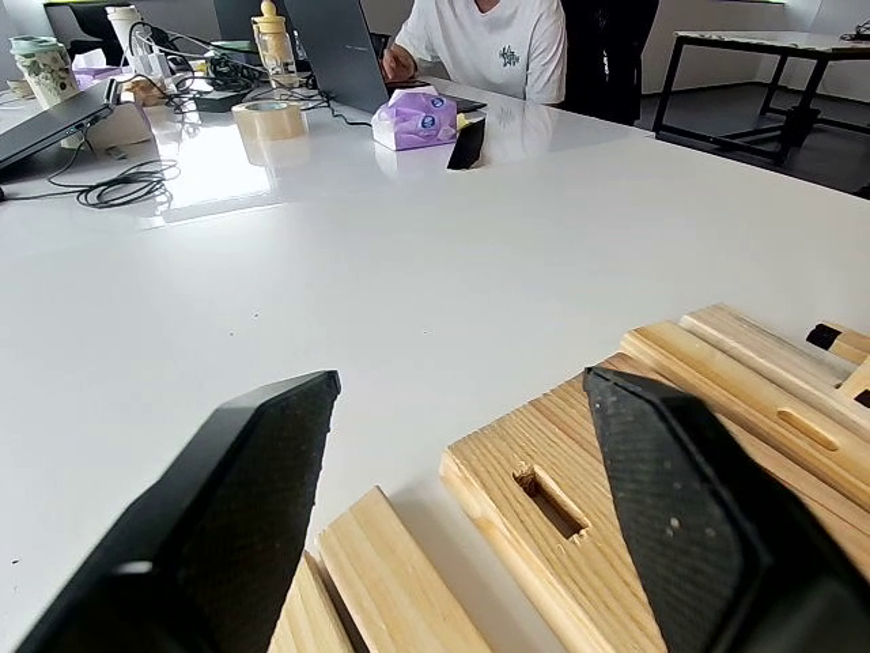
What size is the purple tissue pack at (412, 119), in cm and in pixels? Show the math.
Actual span ~ 13.9 cm
Opposite edges: (372, 123), (456, 116)
Apparent span = sqrt((456 - 372)**2 + (123 - 116)**2) = 84 px
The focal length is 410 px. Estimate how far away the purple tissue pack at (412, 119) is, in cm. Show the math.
Depth = focal length * actual span / apparent span = 410 * 13.9 / 84 = 67.8 cm
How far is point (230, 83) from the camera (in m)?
1.005
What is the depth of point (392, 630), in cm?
14.8
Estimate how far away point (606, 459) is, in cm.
8.9
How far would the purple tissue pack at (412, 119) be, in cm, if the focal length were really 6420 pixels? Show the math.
Depth = focal length * actual span / apparent span = 6420 * 13.9 / 84 = 1062.4 cm
